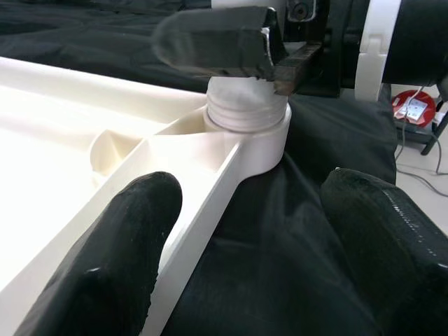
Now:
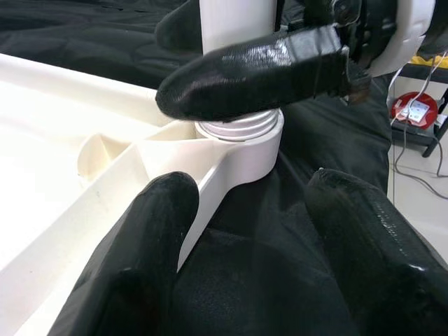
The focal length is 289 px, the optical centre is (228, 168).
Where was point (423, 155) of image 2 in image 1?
[422, 153]
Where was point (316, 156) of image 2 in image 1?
[321, 158]
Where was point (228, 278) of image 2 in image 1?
[235, 289]
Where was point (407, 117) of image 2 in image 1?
[405, 116]
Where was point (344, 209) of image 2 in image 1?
on the gripper
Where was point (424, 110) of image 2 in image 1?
[422, 108]
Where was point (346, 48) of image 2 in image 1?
moved
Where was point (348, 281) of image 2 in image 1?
on the gripper
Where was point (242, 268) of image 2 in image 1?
[249, 278]
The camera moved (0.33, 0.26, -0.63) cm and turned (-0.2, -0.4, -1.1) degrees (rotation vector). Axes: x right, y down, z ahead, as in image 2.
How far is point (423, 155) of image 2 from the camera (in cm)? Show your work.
Same point in image 1: (422, 153)
Lens distortion: small
With the camera's turn undone = (422, 153) rotated by (0.2, 0.4, 1.1) degrees = (425, 156)
Parallax in x = 425 - 423 = 2 px, too small to triangulate
Estimated depth ≈ 100.1 cm
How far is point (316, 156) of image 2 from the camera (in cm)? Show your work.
Same point in image 1: (321, 158)
Lens distortion: small
With the camera's turn undone = (321, 158) rotated by (0.2, 0.4, 1.1) degrees = (323, 159)
Parallax in x = 323 - 316 = 7 px, too small to triangulate
Estimated depth ≈ 21.7 cm
